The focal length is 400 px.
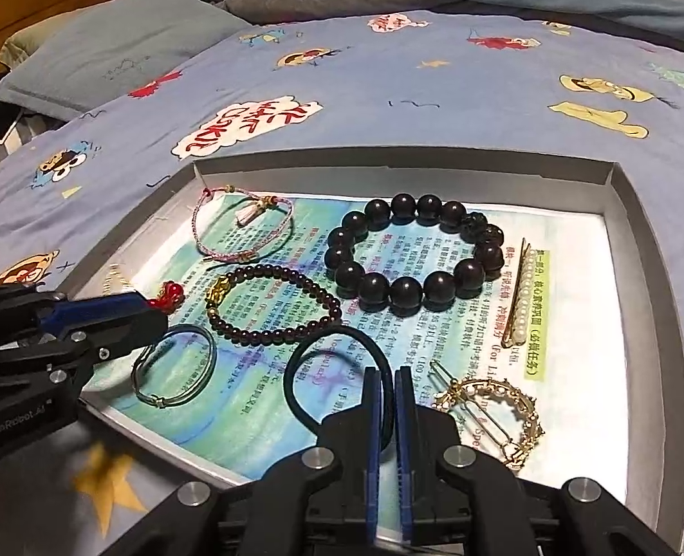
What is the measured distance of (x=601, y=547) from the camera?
1.74 inches

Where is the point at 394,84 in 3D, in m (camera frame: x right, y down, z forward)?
(0.057, -0.227, 0.422)

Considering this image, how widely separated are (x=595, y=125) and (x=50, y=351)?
41.0 centimetres

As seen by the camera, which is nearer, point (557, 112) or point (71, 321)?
point (71, 321)

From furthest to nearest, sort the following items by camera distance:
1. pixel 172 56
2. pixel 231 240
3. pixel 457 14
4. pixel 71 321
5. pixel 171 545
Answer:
pixel 457 14
pixel 172 56
pixel 231 240
pixel 71 321
pixel 171 545

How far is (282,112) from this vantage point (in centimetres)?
40.2

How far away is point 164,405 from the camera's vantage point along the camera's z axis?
159 millimetres

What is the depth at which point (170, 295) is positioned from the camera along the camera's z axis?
0.679ft

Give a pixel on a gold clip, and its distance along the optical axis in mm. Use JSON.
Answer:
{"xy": [491, 410], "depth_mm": 126}

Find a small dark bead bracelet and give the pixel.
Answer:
[273,307]

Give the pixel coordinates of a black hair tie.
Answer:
[318, 352]

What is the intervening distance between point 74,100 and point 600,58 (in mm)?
989

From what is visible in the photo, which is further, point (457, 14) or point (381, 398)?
point (457, 14)

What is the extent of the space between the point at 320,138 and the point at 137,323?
0.235 m

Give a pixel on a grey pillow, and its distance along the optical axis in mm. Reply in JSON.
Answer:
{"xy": [112, 50], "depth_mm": 708}

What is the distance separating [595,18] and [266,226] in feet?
3.346

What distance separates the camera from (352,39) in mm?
669

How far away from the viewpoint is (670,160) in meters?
0.229

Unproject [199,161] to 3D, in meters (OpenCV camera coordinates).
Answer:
(-0.112, -0.090, 0.284)

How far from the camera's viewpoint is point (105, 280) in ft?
0.742

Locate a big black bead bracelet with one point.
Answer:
(414, 262)

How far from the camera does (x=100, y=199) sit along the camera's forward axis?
345 millimetres

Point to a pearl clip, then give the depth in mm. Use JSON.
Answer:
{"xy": [524, 291], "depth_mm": 162}
